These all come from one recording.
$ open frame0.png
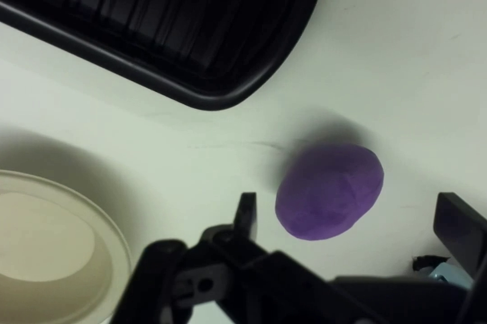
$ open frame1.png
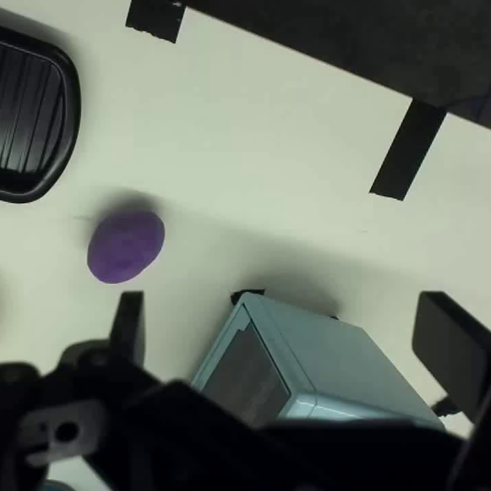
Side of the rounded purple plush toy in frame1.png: left.
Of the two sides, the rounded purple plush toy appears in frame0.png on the right.
